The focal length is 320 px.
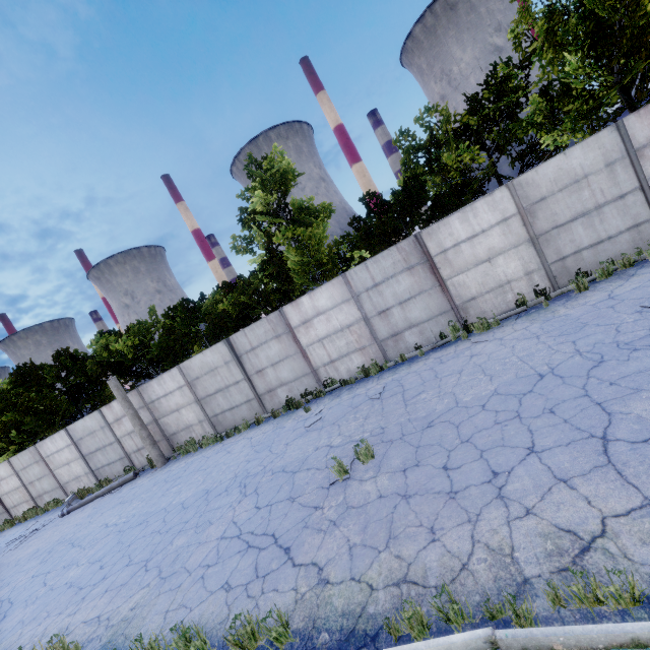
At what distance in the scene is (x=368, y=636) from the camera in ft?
11.1

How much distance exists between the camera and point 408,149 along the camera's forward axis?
558 inches

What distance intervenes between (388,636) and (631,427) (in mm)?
3860

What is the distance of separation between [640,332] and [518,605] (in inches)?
220

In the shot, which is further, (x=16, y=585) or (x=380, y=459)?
(x=16, y=585)

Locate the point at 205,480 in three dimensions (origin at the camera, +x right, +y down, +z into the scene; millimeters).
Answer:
(-3767, 4921, 10258)

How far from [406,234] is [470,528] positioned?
13104 mm

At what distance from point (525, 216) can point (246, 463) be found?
443 inches

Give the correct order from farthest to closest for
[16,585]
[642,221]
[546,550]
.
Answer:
[16,585] → [642,221] → [546,550]

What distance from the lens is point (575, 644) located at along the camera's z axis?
250cm

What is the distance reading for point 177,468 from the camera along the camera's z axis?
13312 millimetres

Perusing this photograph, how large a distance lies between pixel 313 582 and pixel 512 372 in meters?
5.49

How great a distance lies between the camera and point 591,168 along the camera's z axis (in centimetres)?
918

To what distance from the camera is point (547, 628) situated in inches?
103

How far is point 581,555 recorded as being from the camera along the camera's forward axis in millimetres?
3100

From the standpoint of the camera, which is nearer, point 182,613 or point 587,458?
point 587,458

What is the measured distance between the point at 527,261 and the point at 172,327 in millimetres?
19034

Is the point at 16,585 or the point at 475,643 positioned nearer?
the point at 475,643

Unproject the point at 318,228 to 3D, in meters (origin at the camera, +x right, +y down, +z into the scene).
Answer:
(-0.29, -4.21, 14.12)

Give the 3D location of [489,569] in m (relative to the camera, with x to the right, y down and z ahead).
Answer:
(1.72, 2.56, 3.40)

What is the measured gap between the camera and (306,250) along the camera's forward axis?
511 inches

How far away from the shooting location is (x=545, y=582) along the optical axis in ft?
9.96

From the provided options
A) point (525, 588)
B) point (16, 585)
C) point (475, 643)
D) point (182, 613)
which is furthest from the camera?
point (16, 585)
